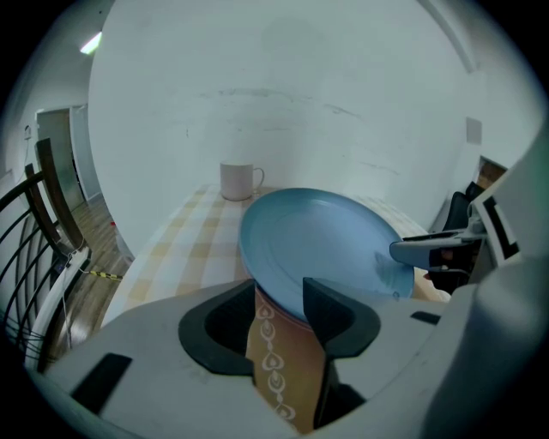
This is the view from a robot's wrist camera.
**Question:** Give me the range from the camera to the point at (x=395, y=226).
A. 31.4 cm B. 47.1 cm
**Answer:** A

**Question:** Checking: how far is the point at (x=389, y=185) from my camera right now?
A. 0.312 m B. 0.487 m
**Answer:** B

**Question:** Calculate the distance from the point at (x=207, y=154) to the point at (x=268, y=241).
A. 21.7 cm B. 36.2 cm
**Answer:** B

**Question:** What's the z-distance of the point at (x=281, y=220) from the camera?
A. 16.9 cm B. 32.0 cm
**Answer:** A

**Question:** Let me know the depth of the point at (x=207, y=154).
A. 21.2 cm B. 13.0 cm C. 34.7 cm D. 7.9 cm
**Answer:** C

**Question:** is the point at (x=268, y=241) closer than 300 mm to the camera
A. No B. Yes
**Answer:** B

